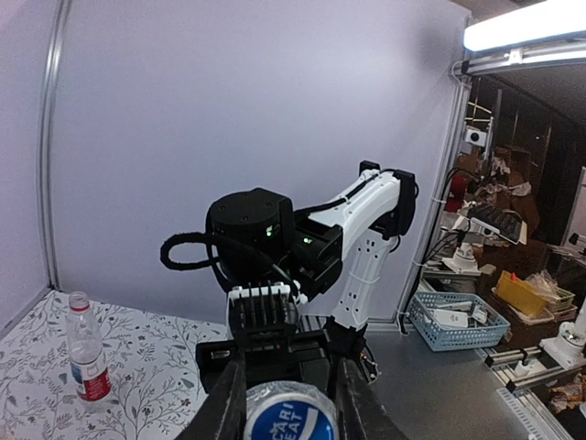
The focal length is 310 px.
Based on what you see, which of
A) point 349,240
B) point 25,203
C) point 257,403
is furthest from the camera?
point 25,203

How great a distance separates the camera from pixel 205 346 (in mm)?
206

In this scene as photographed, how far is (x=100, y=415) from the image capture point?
0.390 m

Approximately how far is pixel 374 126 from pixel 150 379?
2.406 feet

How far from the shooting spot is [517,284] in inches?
50.06

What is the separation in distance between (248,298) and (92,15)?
809mm

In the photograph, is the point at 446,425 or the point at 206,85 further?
the point at 206,85

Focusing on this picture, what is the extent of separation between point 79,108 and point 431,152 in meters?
0.891

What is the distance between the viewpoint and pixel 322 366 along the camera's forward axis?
19.8 cm

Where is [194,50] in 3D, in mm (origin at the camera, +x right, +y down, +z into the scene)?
(-214, -370, 614)

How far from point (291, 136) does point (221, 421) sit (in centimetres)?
67.0

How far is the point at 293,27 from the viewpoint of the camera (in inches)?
24.40

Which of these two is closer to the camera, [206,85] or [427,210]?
[206,85]

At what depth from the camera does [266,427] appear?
0.263ft

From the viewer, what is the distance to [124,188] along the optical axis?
2.240 ft

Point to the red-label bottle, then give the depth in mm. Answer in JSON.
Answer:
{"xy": [85, 348], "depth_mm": 365}

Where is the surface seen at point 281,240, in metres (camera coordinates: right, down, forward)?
(-0.007, 0.020, 0.258)

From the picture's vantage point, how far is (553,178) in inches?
127.36
